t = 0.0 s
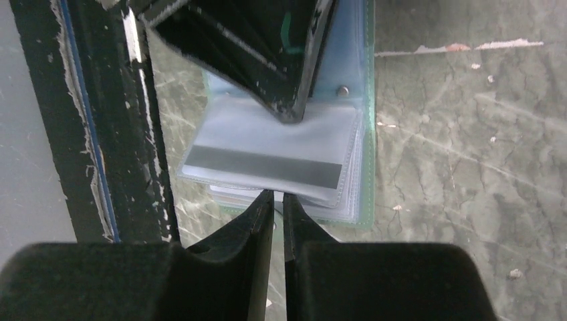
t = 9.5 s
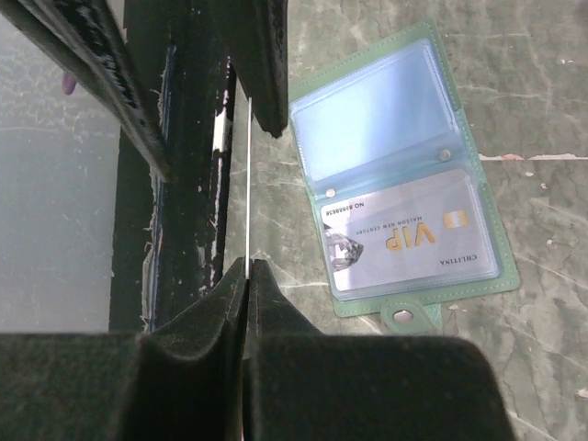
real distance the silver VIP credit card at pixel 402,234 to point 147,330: 0.228 m
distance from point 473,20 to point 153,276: 0.292 m
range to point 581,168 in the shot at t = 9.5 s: 0.207 m
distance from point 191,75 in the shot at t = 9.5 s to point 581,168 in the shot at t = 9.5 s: 0.272 m
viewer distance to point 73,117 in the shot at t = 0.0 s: 0.231 m
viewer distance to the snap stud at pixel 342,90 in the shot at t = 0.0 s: 0.157 m
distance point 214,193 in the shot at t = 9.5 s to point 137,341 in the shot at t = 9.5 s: 0.284 m
